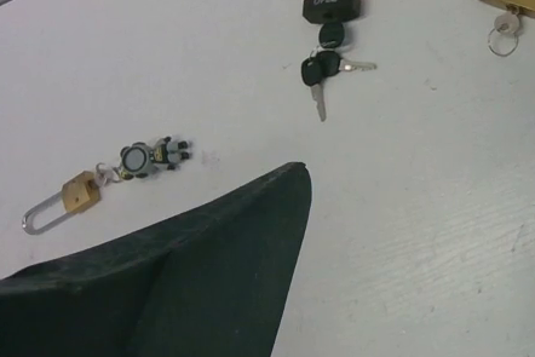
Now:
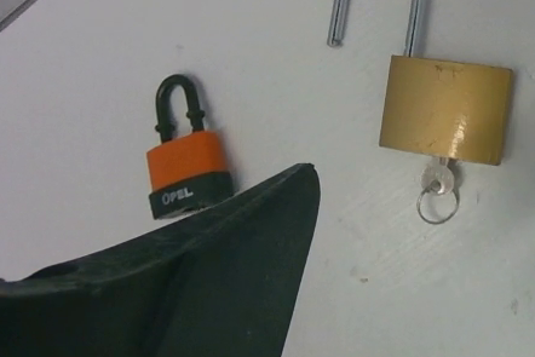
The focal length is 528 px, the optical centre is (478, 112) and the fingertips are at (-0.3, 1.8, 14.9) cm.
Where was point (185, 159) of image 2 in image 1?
out of view
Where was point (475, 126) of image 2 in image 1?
out of view
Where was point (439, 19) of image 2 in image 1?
out of view
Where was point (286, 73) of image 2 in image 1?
out of view
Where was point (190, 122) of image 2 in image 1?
out of view
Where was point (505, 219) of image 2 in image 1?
out of view
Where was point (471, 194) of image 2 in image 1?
[527, 41]
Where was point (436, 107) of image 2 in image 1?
out of view
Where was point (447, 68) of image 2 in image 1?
out of view
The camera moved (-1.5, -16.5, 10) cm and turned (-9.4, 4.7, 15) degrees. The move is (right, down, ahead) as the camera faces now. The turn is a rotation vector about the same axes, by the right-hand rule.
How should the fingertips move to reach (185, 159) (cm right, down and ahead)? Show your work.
Same point in image 1: out of view, so can't triangulate
Depth by eye ≈ 29.9 cm
Right of the camera = (x - centre x) * depth / focal length = (185 - 478) * 29.9 / 528 = -16.6 cm
Down from the camera = (y - centre y) * depth / focal length = (159 - 112) * 29.9 / 528 = 2.7 cm
From the fingertips = (right, down, depth) - fingertips = (-16.6, 2.7, 29.9) - (-0.3, 1.8, 14.9) = (-16.3, 0.9, 15.0) cm
Would the fingertips close on that exact spot? no
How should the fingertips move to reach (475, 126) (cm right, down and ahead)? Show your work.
Same point in image 1: out of view, so can't triangulate
Depth by eye ≈ 26.9 cm
Right of the camera = (x - centre x) * depth / focal length = (475 - 478) * 26.9 / 528 = -0.2 cm
Down from the camera = (y - centre y) * depth / focal length = (126 - 112) * 26.9 / 528 = 0.7 cm
From the fingertips = (right, down, depth) - fingertips = (-0.2, 0.7, 26.9) - (-0.3, 1.8, 14.9) = (0.1, -1.1, 12.0) cm
Would the fingertips close on that exact spot? no
